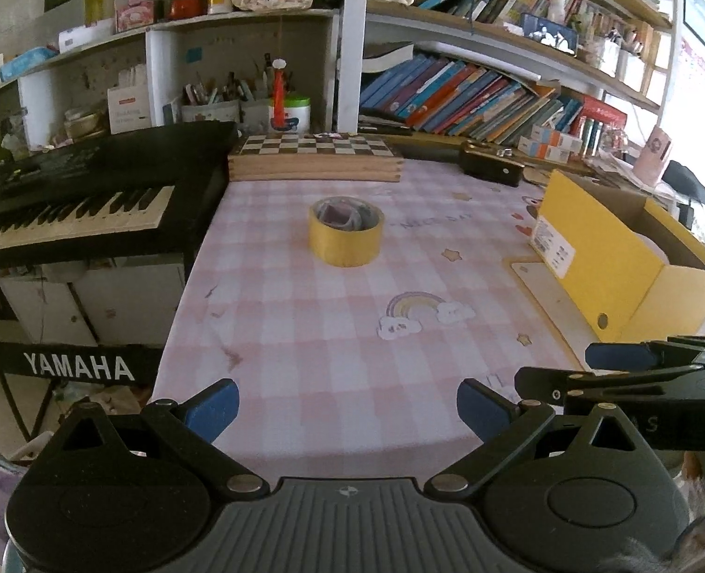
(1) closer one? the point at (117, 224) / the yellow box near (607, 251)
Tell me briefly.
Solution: It looks like the yellow box near (607, 251) is nearer.
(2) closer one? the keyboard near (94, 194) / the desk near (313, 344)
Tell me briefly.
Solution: It looks like the desk is nearer.
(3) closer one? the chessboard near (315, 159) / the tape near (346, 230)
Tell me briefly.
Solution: It looks like the tape is nearer.
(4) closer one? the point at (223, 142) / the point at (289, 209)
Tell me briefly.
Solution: It looks like the point at (289, 209) is nearer.
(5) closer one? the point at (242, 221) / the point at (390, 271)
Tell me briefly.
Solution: It looks like the point at (390, 271) is nearer.
